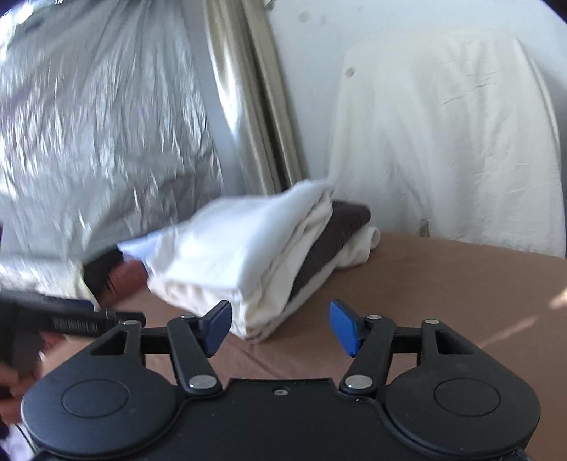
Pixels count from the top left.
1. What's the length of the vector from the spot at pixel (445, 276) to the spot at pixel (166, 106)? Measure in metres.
Just about 1.111 metres.
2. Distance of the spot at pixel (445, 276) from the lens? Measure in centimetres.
Its depth is about 42.0 centimetres.
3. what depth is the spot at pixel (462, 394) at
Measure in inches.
Roughly 1.7 inches.
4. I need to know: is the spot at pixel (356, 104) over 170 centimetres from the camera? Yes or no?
No.
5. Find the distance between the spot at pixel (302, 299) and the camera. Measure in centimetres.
The depth is 44.1 centimetres.
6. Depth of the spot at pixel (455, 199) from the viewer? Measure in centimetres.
Approximately 59.0 centimetres.
